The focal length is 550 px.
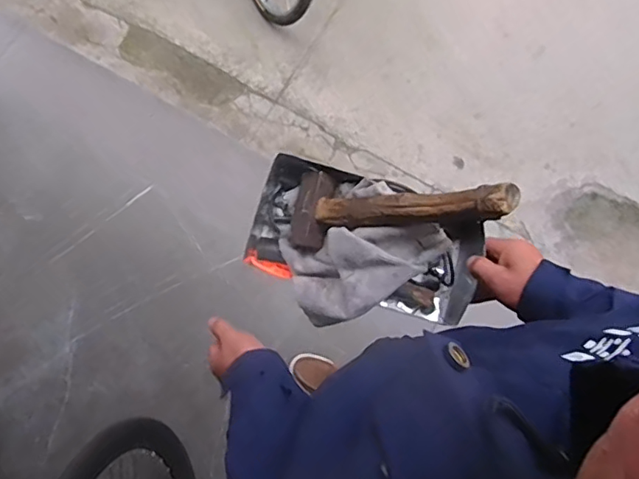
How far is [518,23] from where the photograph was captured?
2.122 meters

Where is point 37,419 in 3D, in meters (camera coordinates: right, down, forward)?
(-0.749, 0.479, 1.475)

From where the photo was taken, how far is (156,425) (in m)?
1.252

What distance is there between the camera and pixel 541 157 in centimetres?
196.1

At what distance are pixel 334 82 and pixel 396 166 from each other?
0.409 m

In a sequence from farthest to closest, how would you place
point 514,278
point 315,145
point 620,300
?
point 315,145, point 514,278, point 620,300

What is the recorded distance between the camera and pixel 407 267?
0.597 m

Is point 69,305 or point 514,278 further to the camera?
point 69,305

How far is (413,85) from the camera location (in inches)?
81.42

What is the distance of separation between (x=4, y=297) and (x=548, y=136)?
185.5cm

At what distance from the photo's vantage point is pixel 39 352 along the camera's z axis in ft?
5.042

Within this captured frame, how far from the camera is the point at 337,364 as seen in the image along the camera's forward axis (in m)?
1.505

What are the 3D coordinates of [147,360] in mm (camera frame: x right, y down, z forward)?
(-468, 331, 1507)

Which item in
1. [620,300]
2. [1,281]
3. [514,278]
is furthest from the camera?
[1,281]

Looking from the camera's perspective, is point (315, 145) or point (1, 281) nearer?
point (1, 281)

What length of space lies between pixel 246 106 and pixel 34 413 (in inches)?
47.53

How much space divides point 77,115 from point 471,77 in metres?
1.389

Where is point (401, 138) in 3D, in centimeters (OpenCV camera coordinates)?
(30.4, -37.5, 200.9)

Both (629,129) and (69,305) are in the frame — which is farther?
(629,129)

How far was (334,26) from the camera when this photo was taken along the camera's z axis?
82.96 inches

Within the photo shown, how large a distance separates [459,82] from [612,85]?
57.7cm

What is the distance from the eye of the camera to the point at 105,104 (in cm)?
171.8

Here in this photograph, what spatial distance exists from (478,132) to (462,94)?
16.7cm
